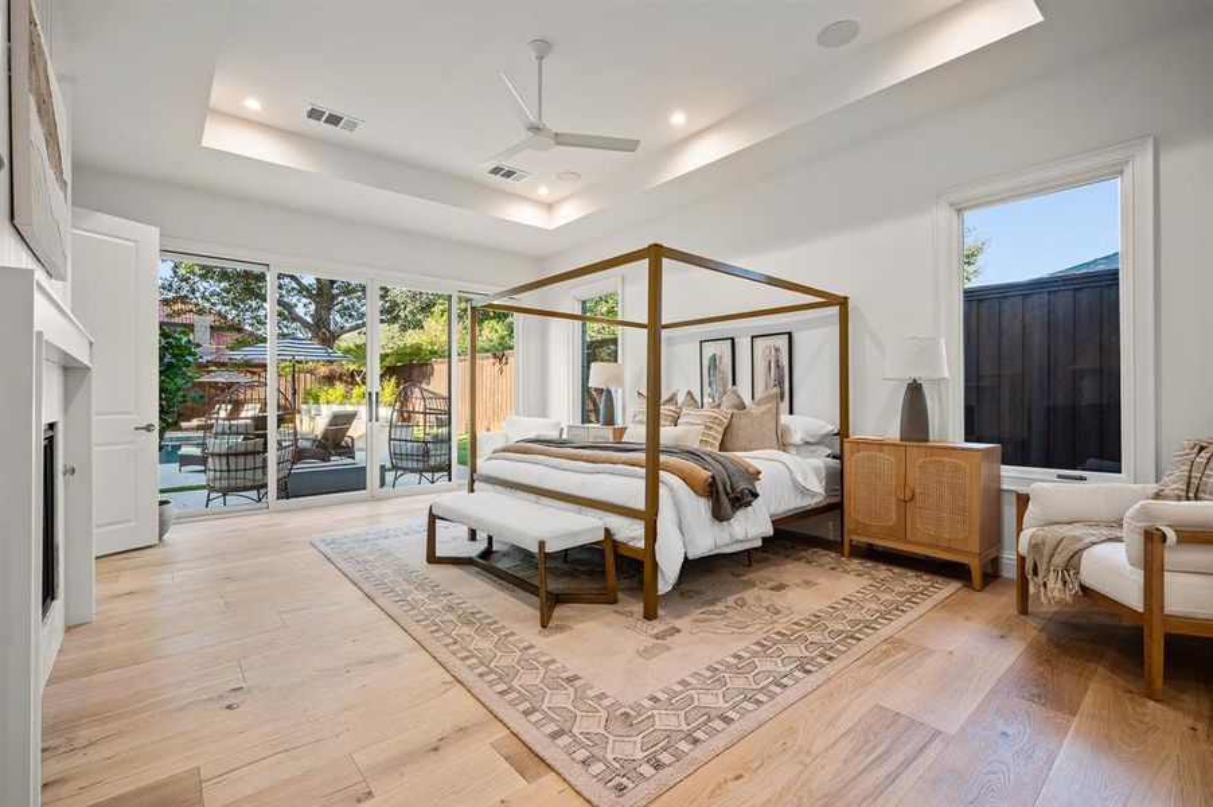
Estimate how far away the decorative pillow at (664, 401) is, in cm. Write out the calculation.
Edges: (636, 398), (678, 398)
Physical size ~ 36.7 cm
Size in pixels = 678 - 636 = 42 px
Focal length ~ 570 px
Depth = focal length * physical size / size in pixels = 570 * 36.7 / 42 = 498.1 cm
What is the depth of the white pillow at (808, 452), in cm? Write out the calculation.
Edges: (784, 449), (838, 452)
Physical size ~ 39.3 cm
Size in pixels = sqrt((838 - 784)**2 + (452 - 449)**2) = 54 px
Depth = focal length * physical size / size in pixels = 570 * 39.3 / 54 = 414.8 cm
